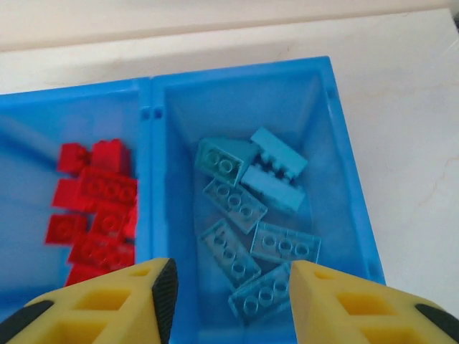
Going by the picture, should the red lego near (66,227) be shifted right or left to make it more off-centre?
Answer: left
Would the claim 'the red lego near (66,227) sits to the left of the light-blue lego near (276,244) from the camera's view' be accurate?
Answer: yes
